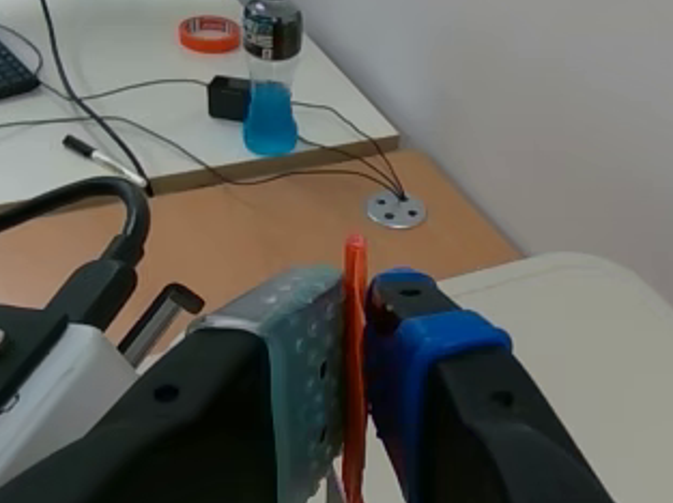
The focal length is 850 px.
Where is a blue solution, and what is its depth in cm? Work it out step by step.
Pixel: (267, 130)
Edges: (270, 82), (270, 155)
Apparent span = 155 - 82 = 73 px
Actual span: about 9.1 cm
Distance from the camera = focal length * actual span / apparent span = 850 * 9.1 / 73 = 106.0 cm
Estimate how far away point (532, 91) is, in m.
0.92
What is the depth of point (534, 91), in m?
0.91
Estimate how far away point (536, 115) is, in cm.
91.7
